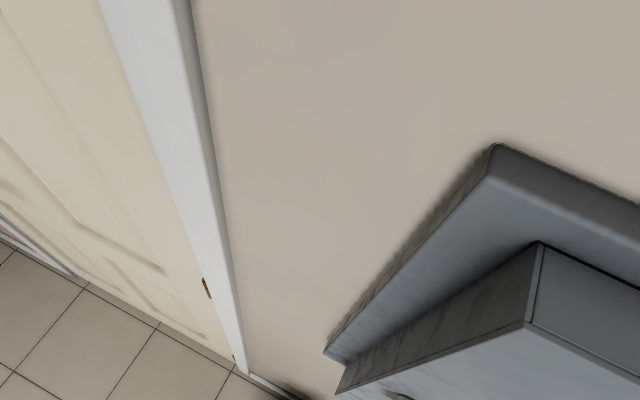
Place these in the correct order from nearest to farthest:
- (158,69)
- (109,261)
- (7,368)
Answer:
1. (158,69)
2. (109,261)
3. (7,368)

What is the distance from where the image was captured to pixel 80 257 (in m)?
1.150

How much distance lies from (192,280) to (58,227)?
0.430 meters

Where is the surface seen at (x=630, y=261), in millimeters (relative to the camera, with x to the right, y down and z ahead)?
(122, 24, 152)

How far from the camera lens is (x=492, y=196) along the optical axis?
0.158 meters

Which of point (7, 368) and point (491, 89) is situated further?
point (7, 368)

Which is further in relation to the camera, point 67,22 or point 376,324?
point 376,324

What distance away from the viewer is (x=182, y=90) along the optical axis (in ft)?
0.694

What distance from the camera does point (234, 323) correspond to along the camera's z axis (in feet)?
2.365

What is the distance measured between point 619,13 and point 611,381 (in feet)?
0.418

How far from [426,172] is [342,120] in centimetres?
5.0

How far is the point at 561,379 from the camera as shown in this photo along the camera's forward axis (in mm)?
162

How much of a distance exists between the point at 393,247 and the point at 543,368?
12.2cm

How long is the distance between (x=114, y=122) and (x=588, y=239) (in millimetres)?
331

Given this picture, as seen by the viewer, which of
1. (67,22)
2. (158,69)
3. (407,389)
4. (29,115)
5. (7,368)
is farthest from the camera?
(7,368)

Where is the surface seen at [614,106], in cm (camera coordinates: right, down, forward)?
(10.0, -3.2, 13.1)

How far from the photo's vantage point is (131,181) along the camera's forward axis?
413 mm

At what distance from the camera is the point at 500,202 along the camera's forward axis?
0.519ft

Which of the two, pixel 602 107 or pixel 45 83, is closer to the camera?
pixel 602 107

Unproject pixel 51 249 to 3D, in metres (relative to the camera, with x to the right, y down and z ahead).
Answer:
(-0.900, 0.166, 1.299)

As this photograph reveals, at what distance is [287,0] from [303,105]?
54 mm

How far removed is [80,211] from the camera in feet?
2.164

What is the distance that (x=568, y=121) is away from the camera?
5.60 inches
